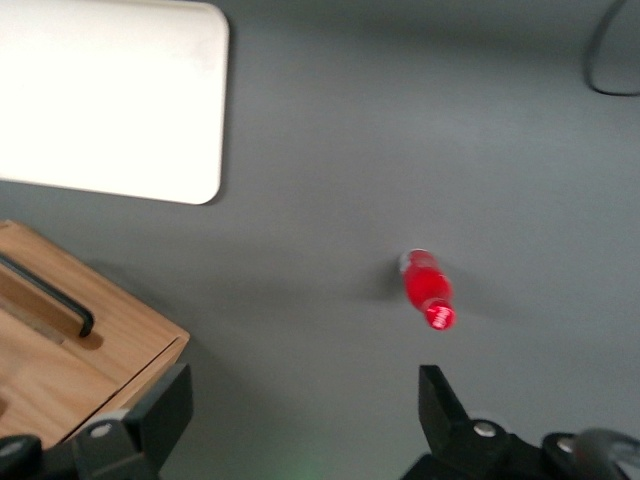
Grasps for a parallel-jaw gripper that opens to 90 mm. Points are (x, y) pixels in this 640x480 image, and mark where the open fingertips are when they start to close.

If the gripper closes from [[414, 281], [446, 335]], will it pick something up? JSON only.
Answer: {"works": true}

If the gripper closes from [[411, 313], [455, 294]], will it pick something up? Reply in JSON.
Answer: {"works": true}

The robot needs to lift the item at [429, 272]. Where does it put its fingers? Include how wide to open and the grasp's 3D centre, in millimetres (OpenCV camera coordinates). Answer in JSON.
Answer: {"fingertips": [[404, 299], [466, 306]], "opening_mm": 66, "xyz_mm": [119, 68, 412]}

